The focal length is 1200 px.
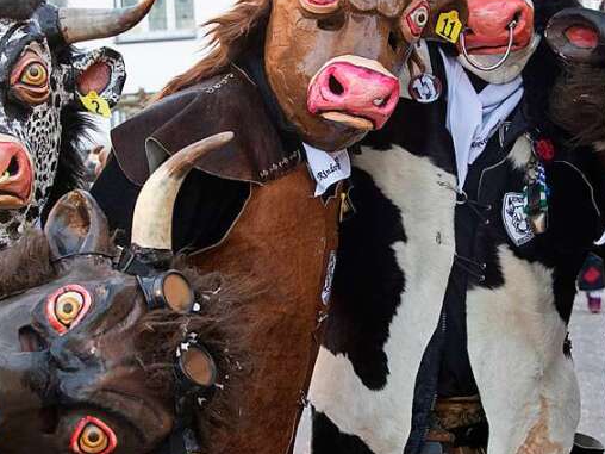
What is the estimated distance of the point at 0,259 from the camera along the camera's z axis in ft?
6.92

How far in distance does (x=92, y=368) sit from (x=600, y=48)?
1.49 metres

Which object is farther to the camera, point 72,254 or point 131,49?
point 131,49

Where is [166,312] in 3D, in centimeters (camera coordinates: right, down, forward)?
(-23, 14, 204)

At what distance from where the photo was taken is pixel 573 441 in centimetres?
321

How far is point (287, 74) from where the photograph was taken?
8.76 ft

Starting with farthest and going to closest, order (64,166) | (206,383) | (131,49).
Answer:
(131,49)
(64,166)
(206,383)

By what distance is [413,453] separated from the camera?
9.81 feet

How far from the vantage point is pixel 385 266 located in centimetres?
301

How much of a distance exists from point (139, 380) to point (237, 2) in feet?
3.84

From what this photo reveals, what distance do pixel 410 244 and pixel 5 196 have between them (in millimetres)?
981

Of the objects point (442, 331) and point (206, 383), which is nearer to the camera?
point (206, 383)

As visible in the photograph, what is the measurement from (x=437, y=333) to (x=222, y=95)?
0.81 meters

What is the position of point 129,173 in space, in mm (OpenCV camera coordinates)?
(-380, -118, 2665)

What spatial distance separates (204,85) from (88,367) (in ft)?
3.21

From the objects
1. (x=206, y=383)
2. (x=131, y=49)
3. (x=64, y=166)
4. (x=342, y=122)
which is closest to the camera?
(x=206, y=383)

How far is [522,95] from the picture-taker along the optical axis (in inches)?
120

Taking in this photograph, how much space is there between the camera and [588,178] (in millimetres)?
3049

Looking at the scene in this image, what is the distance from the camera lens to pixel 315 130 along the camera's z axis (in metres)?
2.67

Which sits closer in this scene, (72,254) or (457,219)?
(72,254)

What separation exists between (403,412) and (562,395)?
457 millimetres

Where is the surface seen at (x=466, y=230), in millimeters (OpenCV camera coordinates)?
(418, 9, 3039)

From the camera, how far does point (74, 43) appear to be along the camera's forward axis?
3.11 m
